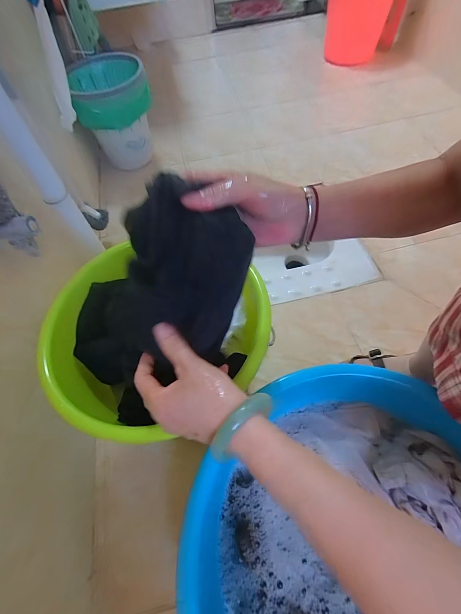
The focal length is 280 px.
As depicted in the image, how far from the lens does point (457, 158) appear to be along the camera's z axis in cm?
29.2

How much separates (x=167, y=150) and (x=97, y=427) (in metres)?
1.052

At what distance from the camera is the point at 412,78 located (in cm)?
127.7

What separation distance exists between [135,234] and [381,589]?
0.310 meters

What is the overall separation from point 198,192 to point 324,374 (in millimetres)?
361

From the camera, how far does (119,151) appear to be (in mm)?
952

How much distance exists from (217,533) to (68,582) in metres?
0.243

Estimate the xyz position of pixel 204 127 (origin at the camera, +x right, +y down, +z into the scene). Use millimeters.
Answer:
(-111, -755, 1172)

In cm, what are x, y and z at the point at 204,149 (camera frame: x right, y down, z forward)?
(-10.2, -63.0, 111.4)

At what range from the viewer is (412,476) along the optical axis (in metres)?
0.420

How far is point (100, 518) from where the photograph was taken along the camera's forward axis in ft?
1.645

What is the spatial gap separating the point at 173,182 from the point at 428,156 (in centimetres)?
123.8

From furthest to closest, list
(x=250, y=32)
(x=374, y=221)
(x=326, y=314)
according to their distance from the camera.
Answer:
(x=250, y=32) > (x=326, y=314) > (x=374, y=221)

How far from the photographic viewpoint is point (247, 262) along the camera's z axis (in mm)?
264

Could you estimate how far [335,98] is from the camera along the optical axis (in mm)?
1301

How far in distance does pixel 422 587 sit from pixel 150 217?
304mm

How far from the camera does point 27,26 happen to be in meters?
0.550

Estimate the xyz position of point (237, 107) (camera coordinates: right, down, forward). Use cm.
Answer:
(3.3, -87.5, 121.9)

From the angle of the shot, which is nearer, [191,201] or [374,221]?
[191,201]

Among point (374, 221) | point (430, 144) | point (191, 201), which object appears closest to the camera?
point (191, 201)

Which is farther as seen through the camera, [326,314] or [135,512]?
[326,314]

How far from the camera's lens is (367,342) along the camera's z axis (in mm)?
666

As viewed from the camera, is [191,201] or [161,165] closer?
[191,201]
